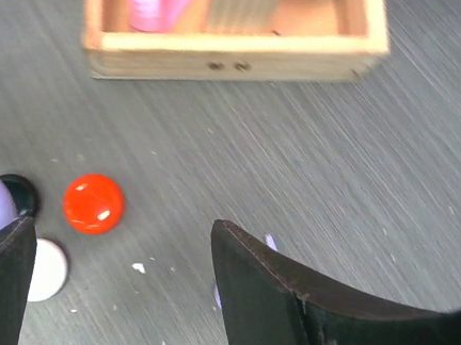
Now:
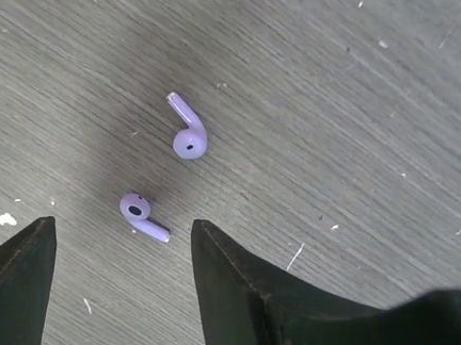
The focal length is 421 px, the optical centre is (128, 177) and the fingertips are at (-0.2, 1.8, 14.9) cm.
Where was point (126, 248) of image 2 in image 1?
[205, 317]
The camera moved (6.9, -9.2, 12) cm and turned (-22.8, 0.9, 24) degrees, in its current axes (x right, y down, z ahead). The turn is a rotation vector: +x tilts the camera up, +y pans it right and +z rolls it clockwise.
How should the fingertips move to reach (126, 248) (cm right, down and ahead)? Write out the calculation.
Same point in image 1: (205, 317)
Lens distortion: small
With the camera's turn undone = (205, 317) rotated by (22.8, -0.9, -24) degrees = (210, 109)
Disparity in y = 109 - 248 = -139 px
Pixels from centre = 109 - 177 = -68 px
Depth = (focal length * move down - pixels from centre * move ahead) / disparity = (421 * (-9.2) - (-68) * 12) / (-139) = (-3873.2 - (-816)) / (-139) = -3057.2 / (-139) = 22.0 cm
Right of the camera = (x - centre x) * depth / focal length = (126 - 128) * 22.0 / 421 = -0.1 cm
Down from the camera = (y - centre y) * depth / focal length = (248 - 177) * 22.0 / 421 = 3.7 cm
From the fingertips = (right, down, depth) - fingertips = (-0.1, 3.7, 22.0) - (-0.2, 1.8, 14.9) = (0.1, 1.9, 7.1) cm
Would closing now pinch that exact spot? no
